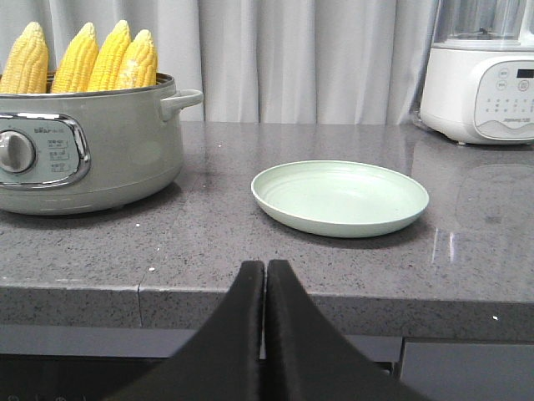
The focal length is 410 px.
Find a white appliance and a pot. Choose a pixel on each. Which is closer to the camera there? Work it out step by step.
White appliance: at (477, 100), depth: about 69.5 cm
Pot: at (89, 150), depth: about 41.2 cm
Depths: 41.2 < 69.5
Answer: pot
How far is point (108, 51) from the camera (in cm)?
55.7
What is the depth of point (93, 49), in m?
0.567
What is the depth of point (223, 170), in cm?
62.0
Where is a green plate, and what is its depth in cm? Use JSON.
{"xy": [330, 198], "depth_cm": 50.2}
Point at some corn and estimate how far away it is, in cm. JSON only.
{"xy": [73, 74], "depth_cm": 54.2}
